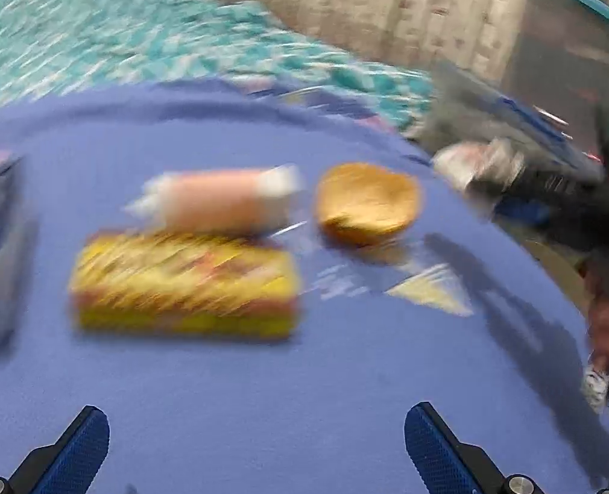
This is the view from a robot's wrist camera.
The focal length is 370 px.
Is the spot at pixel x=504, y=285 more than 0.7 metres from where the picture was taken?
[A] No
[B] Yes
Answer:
A
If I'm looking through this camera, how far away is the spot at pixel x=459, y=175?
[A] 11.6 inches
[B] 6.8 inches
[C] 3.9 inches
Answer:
A
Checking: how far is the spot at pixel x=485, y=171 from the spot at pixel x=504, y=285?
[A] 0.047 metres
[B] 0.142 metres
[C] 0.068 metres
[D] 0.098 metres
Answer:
B
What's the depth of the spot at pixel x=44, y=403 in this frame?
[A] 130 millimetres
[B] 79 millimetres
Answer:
A
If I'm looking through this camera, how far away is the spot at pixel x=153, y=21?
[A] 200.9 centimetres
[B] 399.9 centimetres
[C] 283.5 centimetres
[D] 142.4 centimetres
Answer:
D
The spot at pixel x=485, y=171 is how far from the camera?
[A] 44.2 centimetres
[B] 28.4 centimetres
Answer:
B
